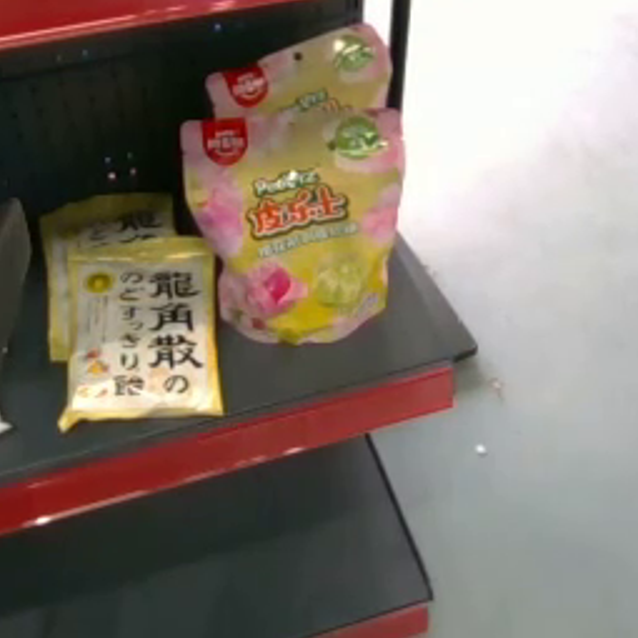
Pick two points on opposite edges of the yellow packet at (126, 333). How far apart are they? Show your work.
Physical span ≈ 12.1 cm
Endpoints: (74, 337), (214, 329)
Span in the image = √((214 - 74)² + (337 - 329)²) = 140 px
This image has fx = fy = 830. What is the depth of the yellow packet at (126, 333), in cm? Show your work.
Distance from the camera = focal length · physical span / span in the image = 830 · 12.1 / 140 = 71.7 cm
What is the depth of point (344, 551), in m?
1.048
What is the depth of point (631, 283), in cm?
160.2
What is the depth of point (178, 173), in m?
0.871
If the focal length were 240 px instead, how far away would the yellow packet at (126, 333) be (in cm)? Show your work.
Distance from the camera = focal length · physical span / span in the image = 240 · 12.1 / 140 = 20.7 cm
